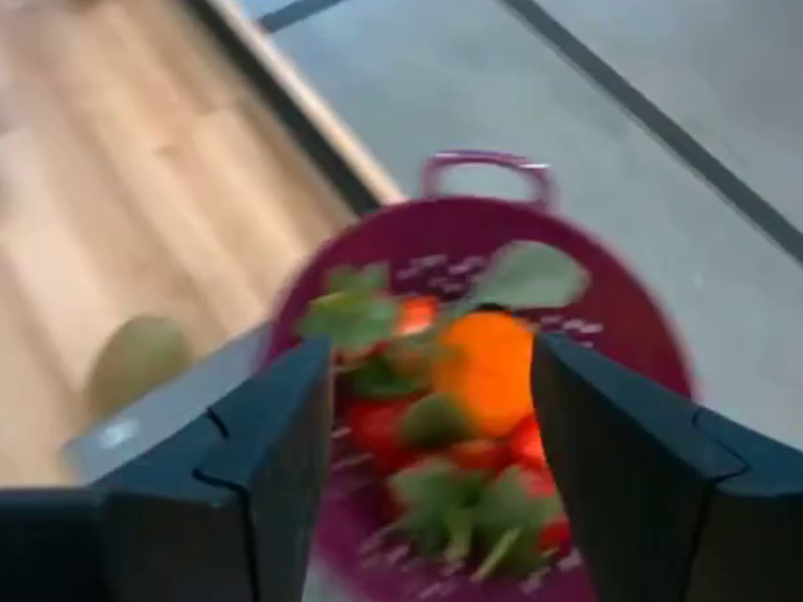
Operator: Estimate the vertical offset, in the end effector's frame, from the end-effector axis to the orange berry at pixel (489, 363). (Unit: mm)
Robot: 51mm down.
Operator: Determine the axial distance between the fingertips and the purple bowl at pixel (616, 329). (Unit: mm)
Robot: 117mm.
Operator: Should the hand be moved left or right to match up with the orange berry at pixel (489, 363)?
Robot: Right.
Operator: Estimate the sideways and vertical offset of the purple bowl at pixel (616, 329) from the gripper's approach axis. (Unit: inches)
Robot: 3.1in to the right, 2.1in down.
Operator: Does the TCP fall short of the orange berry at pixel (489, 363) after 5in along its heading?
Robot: No.
